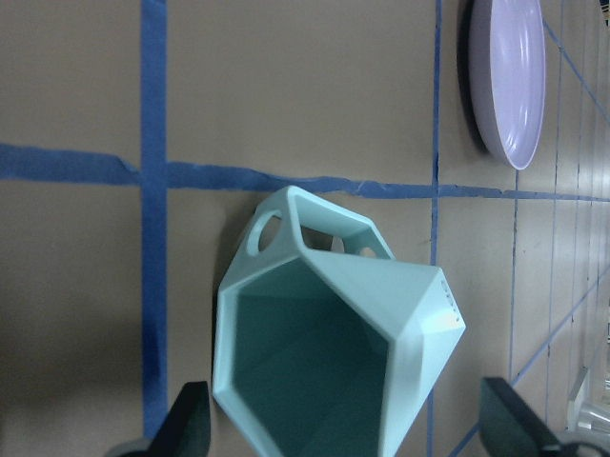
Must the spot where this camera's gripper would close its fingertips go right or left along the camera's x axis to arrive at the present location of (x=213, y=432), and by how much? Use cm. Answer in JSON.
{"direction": "left", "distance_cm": 5.1}

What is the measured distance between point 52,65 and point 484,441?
0.576 ft

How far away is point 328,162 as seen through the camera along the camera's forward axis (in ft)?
0.77

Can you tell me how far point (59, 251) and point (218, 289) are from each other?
0.197ft

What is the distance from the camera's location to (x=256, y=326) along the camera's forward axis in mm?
186

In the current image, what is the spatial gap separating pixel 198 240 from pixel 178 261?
1.2cm

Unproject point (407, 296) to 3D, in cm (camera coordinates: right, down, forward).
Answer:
(3.5, 2.5, 15.8)

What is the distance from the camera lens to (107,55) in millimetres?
138

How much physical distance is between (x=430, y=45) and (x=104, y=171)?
27.3cm

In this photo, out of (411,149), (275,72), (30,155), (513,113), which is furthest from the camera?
(513,113)

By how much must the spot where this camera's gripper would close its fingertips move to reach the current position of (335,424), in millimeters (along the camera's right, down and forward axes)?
(-2, 17, 9)

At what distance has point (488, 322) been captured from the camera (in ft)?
1.59

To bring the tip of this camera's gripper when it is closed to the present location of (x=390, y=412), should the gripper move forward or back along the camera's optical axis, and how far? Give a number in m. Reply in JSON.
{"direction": "back", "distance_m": 0.030}

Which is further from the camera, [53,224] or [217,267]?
[217,267]

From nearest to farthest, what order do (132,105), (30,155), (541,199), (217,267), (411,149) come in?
(30,155) → (132,105) → (217,267) → (411,149) → (541,199)

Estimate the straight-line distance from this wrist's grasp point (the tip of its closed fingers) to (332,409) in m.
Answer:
0.02

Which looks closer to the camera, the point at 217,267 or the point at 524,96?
the point at 217,267

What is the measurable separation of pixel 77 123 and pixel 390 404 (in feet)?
0.41

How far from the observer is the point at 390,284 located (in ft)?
0.52

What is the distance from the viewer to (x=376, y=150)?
0.27 meters

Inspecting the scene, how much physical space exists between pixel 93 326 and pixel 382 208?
19.0cm

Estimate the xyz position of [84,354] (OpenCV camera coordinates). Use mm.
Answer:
(-70, 39, 136)

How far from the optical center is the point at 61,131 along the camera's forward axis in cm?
12.9

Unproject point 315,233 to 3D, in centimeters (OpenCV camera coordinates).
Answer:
(0.3, 0.3, 22.6)

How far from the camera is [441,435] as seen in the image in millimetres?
384

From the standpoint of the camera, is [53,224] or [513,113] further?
[513,113]

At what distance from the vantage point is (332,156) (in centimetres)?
23.6
